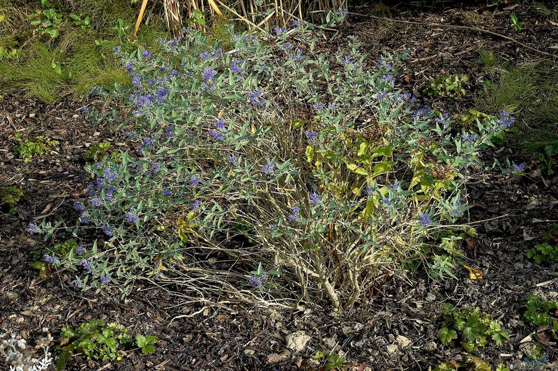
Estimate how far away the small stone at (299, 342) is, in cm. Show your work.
Endpoints: (285, 338), (310, 338)
True size ≈ 11.9 cm
Size in the image = 310 − 285 = 25 px
Focal length ≈ 640 px
Depth = focal length × true size / size in the image = 640 × 11.9 / 25 = 304.6 cm
